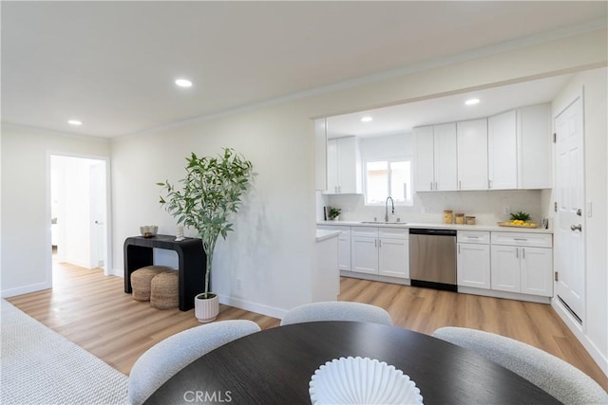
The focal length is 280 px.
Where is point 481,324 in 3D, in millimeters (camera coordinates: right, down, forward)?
(1840, 1272, 2873)

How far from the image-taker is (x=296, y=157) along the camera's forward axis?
2.97m

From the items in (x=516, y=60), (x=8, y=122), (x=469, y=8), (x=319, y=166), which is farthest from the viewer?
(x=8, y=122)

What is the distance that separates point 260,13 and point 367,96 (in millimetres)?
1237

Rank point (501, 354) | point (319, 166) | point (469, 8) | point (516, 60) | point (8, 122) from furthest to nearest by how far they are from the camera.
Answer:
point (8, 122) > point (319, 166) > point (516, 60) > point (469, 8) > point (501, 354)

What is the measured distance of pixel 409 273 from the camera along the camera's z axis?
4.13 metres

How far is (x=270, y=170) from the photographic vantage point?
3.16 m

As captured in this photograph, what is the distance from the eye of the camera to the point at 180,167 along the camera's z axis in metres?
3.90

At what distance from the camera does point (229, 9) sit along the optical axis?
1604mm

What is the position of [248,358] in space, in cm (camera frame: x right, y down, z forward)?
(-21, 58, 103)

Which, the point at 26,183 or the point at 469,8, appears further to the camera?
the point at 26,183

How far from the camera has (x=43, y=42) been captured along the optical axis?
1.89m

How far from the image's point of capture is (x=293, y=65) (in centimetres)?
230

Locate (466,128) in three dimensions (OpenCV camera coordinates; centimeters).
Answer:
(236, -108, 402)

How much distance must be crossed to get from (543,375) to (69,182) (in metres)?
7.53

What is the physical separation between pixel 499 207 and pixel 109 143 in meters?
6.42

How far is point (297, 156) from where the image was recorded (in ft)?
9.72

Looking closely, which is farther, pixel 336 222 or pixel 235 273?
pixel 336 222

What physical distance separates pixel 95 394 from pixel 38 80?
2.66 meters

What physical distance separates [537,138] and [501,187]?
0.72 meters

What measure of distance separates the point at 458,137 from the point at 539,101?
0.97m

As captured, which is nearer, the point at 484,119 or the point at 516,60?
the point at 516,60

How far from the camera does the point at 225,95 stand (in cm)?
293
